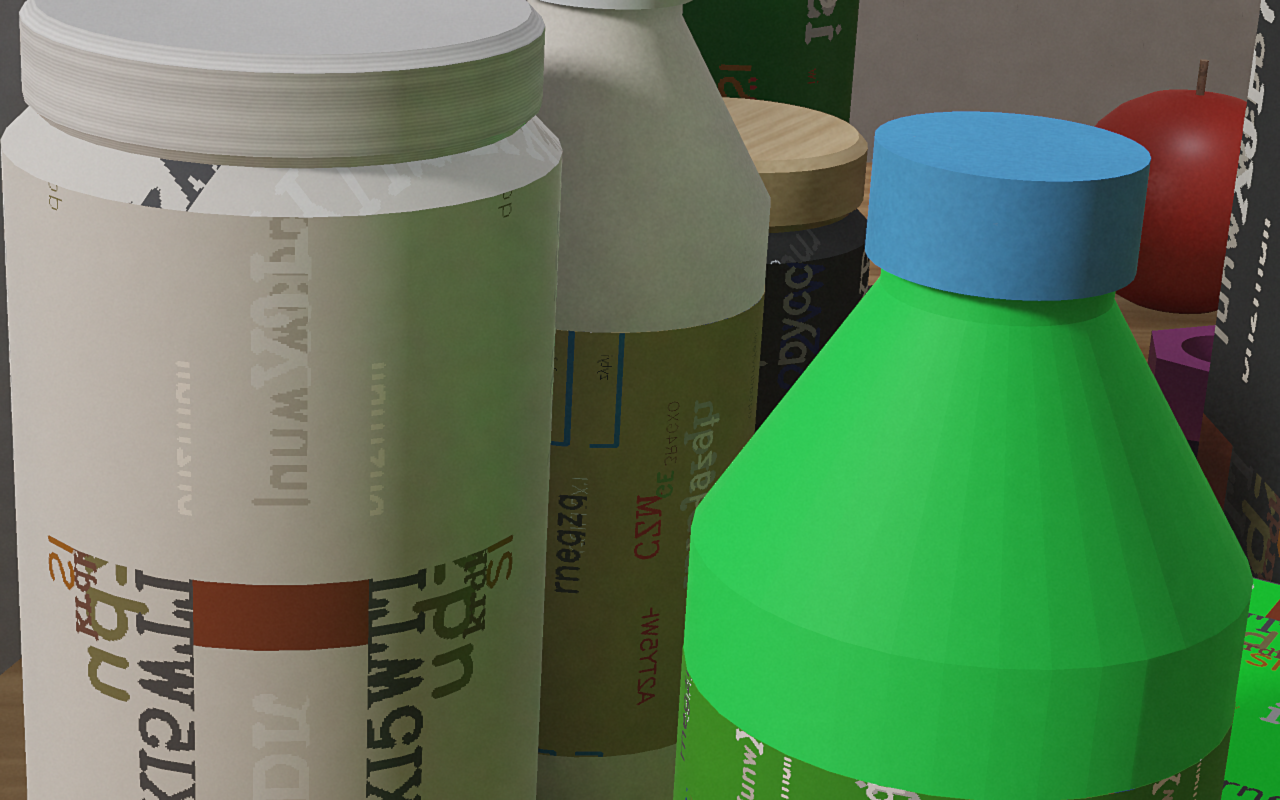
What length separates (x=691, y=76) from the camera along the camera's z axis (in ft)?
1.323

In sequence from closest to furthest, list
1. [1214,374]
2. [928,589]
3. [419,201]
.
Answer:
[928,589]
[419,201]
[1214,374]

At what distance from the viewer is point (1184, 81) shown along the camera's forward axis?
400.0 centimetres

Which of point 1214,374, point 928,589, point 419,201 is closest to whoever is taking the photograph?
point 928,589

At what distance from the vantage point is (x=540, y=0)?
40.1cm

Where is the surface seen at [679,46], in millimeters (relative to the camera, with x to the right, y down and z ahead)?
(7, -58, 403)

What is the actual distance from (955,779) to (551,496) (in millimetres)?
159

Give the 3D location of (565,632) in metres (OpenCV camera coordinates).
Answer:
(-0.013, 0.040, 0.415)

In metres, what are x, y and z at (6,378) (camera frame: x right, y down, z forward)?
(-0.119, -0.004, 0.458)

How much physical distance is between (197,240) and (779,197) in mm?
191

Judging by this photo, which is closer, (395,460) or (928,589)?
(928,589)

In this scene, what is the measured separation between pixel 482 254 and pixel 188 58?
47mm

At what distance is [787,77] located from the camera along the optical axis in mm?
588

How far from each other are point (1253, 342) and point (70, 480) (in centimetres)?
22.6

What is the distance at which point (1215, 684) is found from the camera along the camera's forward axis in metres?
0.267

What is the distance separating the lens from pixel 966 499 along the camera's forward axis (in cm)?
25.7

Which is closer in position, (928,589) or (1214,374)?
(928,589)

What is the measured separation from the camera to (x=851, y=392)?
0.874ft

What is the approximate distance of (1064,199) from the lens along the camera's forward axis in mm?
254

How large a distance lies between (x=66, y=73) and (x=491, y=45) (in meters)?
0.056

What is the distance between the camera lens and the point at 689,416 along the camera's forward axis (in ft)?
1.338

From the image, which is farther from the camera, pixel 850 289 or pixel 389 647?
pixel 850 289

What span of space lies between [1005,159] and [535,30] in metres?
0.097
